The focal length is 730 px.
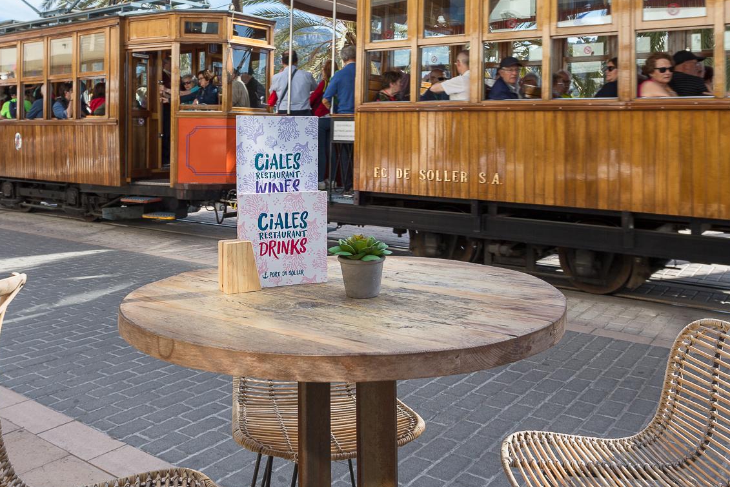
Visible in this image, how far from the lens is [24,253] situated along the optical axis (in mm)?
9596

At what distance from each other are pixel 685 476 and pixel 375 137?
6.64 meters

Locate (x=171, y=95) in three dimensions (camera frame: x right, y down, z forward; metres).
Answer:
(-2.99, -2.29, 11.15)

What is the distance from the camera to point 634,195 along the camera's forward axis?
6.78m

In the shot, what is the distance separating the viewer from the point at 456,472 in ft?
11.5

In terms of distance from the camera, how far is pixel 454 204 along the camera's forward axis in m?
8.16

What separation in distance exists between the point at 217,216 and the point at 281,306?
10495 mm

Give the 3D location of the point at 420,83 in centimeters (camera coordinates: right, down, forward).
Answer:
(62, -178, 811)

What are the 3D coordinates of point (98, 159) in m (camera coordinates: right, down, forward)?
(-4.44, -1.40, 12.10)

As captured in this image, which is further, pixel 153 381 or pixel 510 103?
pixel 510 103

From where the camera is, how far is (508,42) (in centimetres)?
749

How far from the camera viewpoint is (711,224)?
21.7 feet

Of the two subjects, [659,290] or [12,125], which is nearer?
[659,290]

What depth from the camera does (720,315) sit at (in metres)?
6.55

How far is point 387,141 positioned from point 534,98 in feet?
6.02

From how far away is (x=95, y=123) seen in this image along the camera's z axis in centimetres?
1201

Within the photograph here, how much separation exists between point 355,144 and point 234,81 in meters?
3.38

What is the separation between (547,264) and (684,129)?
10.4ft

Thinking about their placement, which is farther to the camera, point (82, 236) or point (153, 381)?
point (82, 236)

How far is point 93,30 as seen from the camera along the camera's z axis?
12.0 meters

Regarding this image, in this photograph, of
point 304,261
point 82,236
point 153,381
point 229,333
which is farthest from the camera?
point 82,236

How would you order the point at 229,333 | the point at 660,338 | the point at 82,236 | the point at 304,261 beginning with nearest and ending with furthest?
the point at 229,333, the point at 304,261, the point at 660,338, the point at 82,236

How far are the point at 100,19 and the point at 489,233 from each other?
793cm
